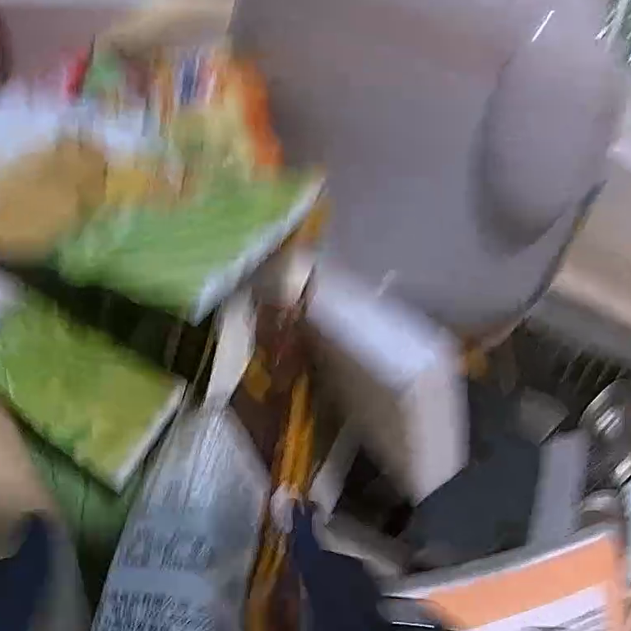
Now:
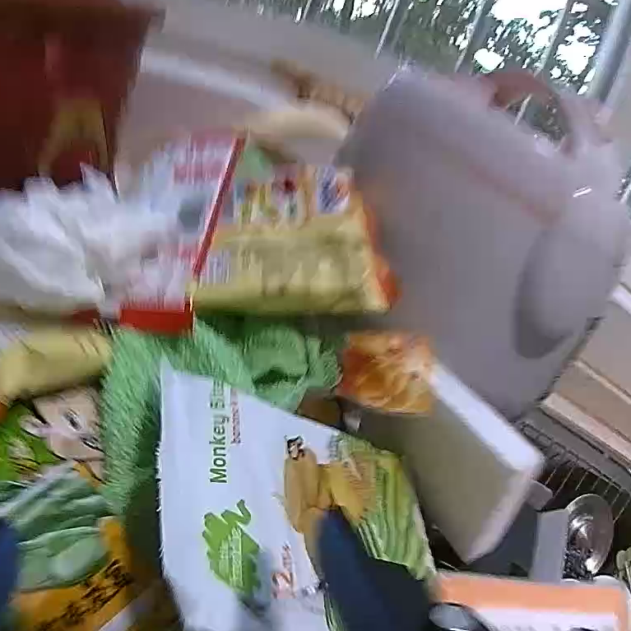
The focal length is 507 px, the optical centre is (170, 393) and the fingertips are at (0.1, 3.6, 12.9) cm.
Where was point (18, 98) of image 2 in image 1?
out of view
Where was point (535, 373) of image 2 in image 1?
[521, 267]
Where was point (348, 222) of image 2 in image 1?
[216, 114]
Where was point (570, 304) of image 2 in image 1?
[552, 174]
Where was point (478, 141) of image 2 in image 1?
out of view
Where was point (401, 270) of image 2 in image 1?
[306, 153]
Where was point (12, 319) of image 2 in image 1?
out of view
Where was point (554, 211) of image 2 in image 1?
[507, 54]
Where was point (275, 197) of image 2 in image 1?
[128, 106]
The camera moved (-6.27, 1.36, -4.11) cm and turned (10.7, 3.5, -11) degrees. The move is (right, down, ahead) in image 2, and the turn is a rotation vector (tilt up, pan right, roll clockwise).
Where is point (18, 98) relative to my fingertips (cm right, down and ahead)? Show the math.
In image 1: out of view, so can't triangulate
Depth by eye ≈ 24.2 cm
Right of the camera ≈ -8.6 cm
Down from the camera ≈ -16.7 cm
Offset = (right, down, depth) − fingertips = (-8.6, -16.7, 24.2) − (0.1, 3.6, 12.9) = (-8.7, -20.3, 11.3) cm
Between the fingers? no
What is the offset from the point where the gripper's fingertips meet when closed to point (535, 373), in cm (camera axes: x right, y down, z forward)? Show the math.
In image 1: (521, 267)
Lens distortion: too large to triangulate
Depth by eye ≈ 21.4 cm
Right of the camera ≈ 19.0 cm
Down from the camera ≈ -1.1 cm
Offset = (right, down, depth) − fingertips = (19.0, -1.1, 21.4) − (0.1, 3.6, 12.9) = (18.9, -4.7, 8.5) cm
Between the fingers? no
